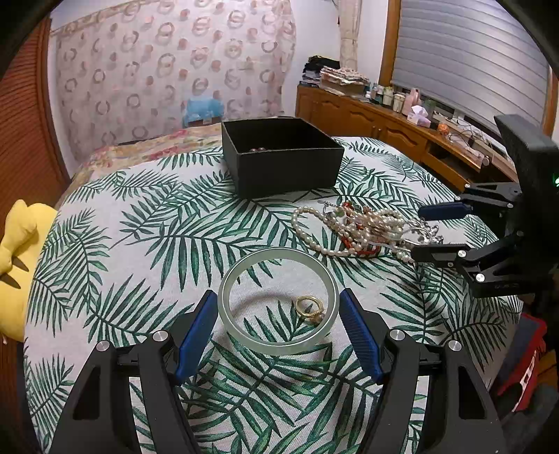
How far is the wooden sideboard @ x=402, y=129 from me, looking through this camera?
107.1cm

How far is the patterned curtain @ x=168, y=70 to the palm-leaf tablecloth @ x=140, y=244?
199.4cm

Camera distance of the patterned curtain @ x=168, y=70?
125.2cm

Find the depth of the black open box @ x=281, y=154.
21.1cm

Looking at this photo, what's the depth of point x=345, y=145?
39.2cm

If you measured straight from the black open box @ x=281, y=154 to the wooden sideboard @ x=402, y=129 with a ruler, what would you get?
130.3cm

From where this photo was taken, how far away is the palm-leaf tablecloth @ x=140, y=244?
18.0cm

